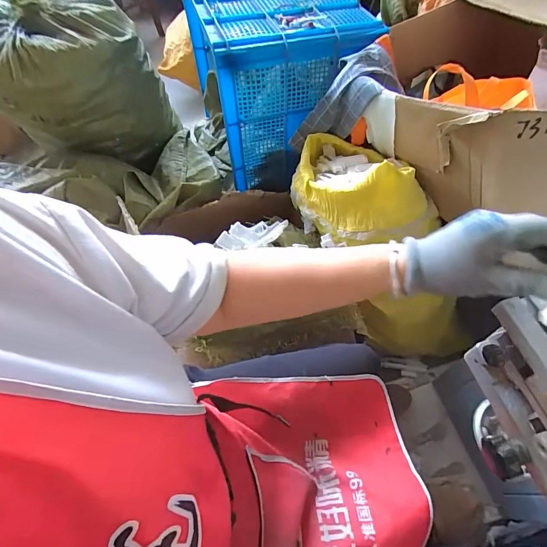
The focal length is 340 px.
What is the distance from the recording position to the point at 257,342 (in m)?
0.73

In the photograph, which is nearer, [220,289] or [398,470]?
[220,289]

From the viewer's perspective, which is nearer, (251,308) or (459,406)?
(251,308)

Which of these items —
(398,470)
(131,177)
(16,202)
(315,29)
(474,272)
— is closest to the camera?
(16,202)

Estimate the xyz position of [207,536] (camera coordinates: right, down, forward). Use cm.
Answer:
(-4.4, 17.8, 25.3)

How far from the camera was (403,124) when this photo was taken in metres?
0.71

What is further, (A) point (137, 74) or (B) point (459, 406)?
(A) point (137, 74)

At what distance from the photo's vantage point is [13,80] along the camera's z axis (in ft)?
2.96

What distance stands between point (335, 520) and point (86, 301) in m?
0.47

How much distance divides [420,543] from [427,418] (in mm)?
497

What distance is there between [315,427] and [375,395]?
0.420 feet

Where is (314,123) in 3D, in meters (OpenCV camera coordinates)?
(0.115, -0.414, 0.901)

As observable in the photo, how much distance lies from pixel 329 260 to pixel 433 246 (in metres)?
0.10

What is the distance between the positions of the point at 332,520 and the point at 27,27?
4.375ft

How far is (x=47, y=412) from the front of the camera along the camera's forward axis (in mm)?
185

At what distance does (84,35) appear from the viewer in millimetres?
936

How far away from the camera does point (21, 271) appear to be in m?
0.20

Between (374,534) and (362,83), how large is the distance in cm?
84.5

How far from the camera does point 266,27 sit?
884mm

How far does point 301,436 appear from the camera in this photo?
1.870ft

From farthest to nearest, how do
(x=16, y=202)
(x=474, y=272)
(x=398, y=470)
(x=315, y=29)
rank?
(x=315, y=29) > (x=398, y=470) > (x=474, y=272) > (x=16, y=202)

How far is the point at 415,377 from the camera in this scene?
1.06 metres

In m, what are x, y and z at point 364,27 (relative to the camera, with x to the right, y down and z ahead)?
(0.246, -0.662, 0.850)
